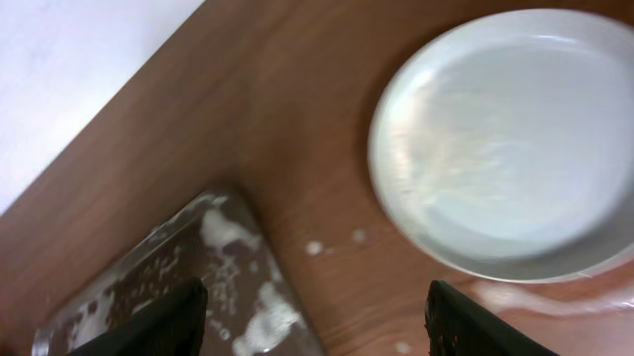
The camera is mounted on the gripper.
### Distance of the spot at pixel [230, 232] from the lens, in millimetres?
335 mm

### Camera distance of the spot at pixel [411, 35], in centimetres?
28.5 cm

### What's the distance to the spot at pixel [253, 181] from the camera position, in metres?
0.336 m

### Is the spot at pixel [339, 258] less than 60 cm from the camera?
yep

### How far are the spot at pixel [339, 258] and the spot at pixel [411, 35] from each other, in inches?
8.3 in

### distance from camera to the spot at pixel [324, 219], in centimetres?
29.9 cm

